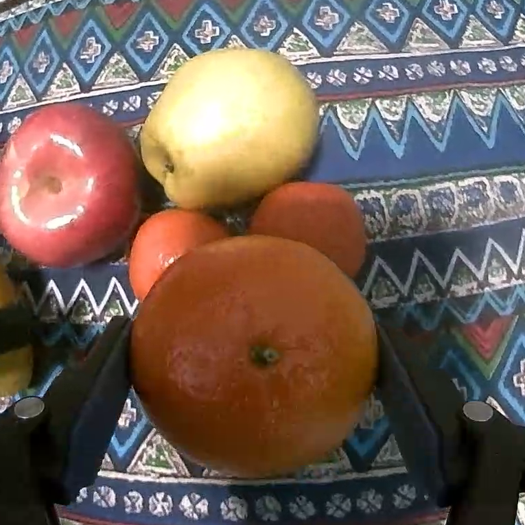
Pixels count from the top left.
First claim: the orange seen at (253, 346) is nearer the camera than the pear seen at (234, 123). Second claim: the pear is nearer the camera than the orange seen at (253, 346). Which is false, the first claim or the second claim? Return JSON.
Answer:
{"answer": "the second claim"}
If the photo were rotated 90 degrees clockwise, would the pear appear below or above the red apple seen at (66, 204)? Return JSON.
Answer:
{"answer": "below"}
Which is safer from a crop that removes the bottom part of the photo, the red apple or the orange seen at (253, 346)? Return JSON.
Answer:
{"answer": "the red apple"}
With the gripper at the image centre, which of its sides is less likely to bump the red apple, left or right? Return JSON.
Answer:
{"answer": "right"}
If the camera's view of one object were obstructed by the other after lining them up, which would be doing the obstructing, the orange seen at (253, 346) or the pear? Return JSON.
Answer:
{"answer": "the orange"}
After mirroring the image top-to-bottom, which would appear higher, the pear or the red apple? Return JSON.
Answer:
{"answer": "the red apple"}
